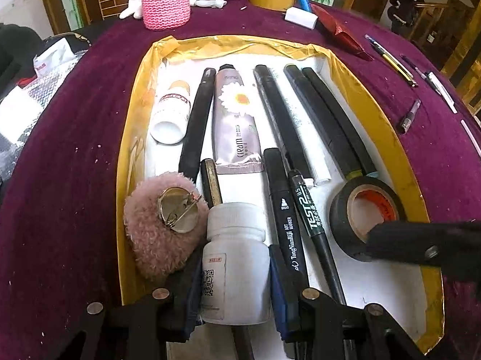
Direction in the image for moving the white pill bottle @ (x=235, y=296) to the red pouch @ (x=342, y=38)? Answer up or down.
Up

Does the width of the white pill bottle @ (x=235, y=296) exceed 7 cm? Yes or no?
No

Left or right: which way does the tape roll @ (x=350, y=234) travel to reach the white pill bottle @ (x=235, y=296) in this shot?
Left

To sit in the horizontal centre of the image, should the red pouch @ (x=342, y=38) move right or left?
Left

